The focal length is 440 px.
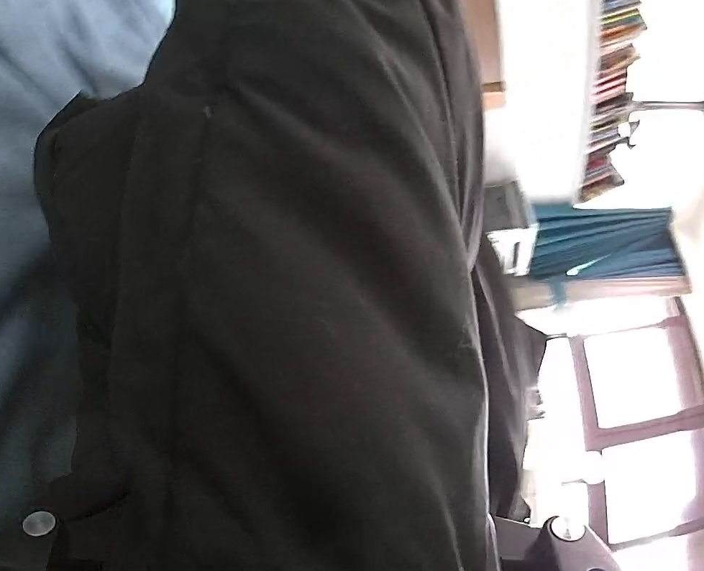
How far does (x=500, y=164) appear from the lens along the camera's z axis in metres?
1.876

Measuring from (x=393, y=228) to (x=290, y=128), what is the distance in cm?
2.4

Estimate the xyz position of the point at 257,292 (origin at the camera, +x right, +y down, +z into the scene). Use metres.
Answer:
(-0.013, 0.001, 0.062)

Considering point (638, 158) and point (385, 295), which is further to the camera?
point (638, 158)

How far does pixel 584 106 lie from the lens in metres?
1.573

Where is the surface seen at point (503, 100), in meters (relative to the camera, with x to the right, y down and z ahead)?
(0.586, -0.696, 1.518)

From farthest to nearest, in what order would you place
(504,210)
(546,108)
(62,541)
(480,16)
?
(504,210) > (546,108) > (480,16) > (62,541)

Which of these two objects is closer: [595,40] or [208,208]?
[208,208]

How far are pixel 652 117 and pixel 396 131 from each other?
7.439 feet

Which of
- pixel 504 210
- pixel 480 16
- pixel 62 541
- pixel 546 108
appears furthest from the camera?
pixel 504 210

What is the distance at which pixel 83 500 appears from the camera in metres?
0.063

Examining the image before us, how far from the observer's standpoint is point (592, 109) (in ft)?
5.221

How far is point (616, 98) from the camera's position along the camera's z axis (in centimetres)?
153.3

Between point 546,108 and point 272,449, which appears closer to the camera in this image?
point 272,449

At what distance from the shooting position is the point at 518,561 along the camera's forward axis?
68 mm

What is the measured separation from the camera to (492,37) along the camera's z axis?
1.313 meters

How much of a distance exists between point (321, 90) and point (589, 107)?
1949 mm

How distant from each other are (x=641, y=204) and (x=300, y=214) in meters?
2.718

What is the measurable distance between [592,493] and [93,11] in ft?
8.152

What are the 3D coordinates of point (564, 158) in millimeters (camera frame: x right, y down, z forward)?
(990, -581, 1832)

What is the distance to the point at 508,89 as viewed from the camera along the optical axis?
153.0 cm

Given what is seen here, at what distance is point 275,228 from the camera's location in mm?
66
